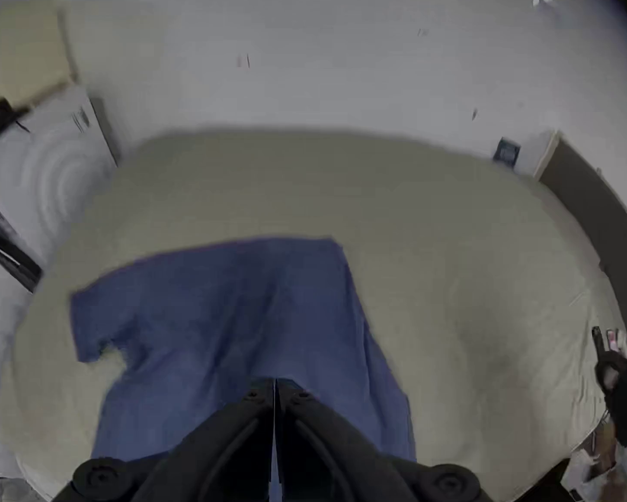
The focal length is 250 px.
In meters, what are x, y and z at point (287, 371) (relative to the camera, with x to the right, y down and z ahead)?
(-0.032, 0.161, 0.301)

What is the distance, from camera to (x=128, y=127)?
712 mm

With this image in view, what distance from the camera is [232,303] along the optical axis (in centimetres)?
36.6

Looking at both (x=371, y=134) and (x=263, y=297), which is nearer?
(x=263, y=297)

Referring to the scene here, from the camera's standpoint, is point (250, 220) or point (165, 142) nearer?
point (250, 220)

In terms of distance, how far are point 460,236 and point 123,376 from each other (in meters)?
0.729

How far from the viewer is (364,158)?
2.248ft

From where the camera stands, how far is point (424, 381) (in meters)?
0.324

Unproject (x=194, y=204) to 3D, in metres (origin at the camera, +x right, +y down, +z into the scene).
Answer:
(-0.265, -0.111, 0.508)

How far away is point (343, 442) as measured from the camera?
6.0 centimetres

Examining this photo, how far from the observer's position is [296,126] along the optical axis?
2.643 feet

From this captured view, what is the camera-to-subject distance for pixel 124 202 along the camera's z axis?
0.508 meters

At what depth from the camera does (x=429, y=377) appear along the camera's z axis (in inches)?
12.91

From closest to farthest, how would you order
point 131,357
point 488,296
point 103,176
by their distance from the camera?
1. point 131,357
2. point 488,296
3. point 103,176

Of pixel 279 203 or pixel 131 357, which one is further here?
pixel 279 203

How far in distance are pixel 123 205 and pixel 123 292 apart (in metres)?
0.292

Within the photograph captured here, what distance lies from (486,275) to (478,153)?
2.328 ft

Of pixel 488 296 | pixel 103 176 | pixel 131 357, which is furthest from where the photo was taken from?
pixel 103 176

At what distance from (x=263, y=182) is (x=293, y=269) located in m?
0.265

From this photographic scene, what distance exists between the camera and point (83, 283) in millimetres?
351

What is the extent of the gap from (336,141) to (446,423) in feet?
2.535

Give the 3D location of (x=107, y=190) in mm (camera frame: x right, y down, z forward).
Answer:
(-600, -205, 546)

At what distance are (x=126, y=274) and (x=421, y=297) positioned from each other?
551mm
